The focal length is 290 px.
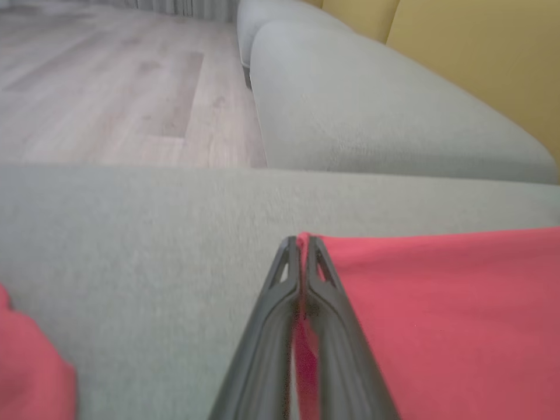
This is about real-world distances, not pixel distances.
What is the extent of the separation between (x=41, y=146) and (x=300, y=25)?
965mm

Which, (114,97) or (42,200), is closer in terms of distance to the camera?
(42,200)

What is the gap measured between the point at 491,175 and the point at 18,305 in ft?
2.075

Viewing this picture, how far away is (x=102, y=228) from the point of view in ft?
0.635

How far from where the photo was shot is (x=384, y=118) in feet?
1.612

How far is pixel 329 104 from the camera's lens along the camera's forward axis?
52.2 cm

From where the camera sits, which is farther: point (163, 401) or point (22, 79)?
point (22, 79)

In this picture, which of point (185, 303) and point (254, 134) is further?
point (254, 134)

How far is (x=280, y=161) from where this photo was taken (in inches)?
23.23

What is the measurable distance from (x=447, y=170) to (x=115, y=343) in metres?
0.515

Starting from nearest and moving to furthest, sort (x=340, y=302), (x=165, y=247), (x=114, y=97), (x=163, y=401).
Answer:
1. (x=340, y=302)
2. (x=163, y=401)
3. (x=165, y=247)
4. (x=114, y=97)

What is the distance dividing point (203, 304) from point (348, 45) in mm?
954

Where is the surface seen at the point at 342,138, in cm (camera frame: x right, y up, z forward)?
(10.1, 11.5, 46.0)

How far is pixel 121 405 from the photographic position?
0.114 m

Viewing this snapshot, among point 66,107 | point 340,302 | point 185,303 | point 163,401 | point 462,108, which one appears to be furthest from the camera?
point 66,107

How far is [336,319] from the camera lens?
6.8cm

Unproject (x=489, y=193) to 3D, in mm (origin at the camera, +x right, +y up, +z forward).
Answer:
(237, 19, 305)

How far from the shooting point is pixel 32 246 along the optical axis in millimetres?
177

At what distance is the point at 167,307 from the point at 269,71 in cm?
84.7

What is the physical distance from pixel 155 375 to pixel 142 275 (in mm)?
59

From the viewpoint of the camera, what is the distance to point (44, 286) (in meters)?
0.154

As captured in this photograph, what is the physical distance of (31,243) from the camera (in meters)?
0.179

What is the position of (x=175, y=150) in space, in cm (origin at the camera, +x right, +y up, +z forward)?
(-34.3, 19.7, 98.0)
